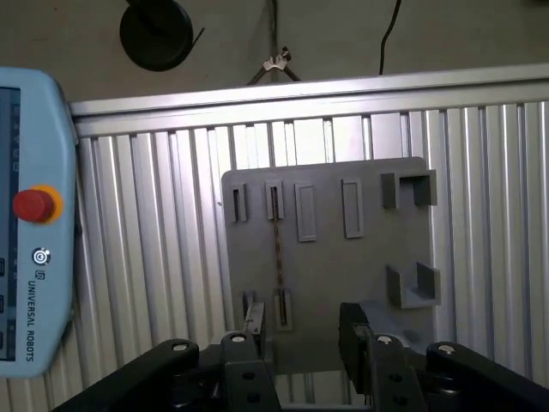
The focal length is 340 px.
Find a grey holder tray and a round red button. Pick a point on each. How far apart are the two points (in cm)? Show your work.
Grey holder tray: at (353, 218), depth: about 33.6 cm
Round red button: at (33, 205), depth: about 29.5 cm
Difference across the image: about 29.1 cm
Depth difference = 33.6 - 29.5 = 4.1 cm
Straight-line distance = sqrt(difference across the image^2 + depth difference^2) = sqrt(29.1^2 + 4.1^2) = 29.4 cm
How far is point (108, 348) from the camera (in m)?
0.355
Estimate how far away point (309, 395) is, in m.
0.362
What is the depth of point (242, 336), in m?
0.117
